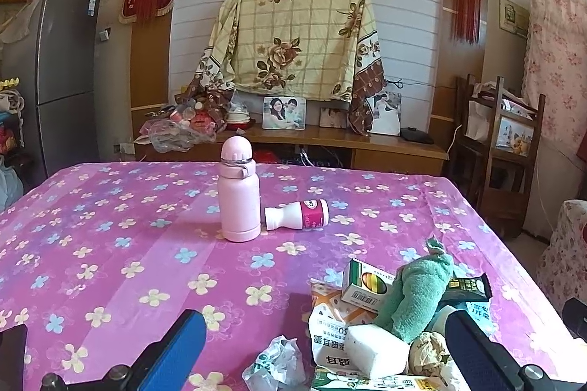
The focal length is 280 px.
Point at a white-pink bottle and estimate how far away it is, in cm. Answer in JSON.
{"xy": [296, 215], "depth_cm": 48.5}
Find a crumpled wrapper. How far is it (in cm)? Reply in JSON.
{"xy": [275, 366], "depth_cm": 23.6}
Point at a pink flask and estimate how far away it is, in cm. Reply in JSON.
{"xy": [238, 191], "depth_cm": 41.4}
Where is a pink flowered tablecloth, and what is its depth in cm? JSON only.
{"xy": [94, 247], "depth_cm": 39.5}
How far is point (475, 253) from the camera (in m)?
0.48
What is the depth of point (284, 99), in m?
1.53
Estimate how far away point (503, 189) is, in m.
1.40
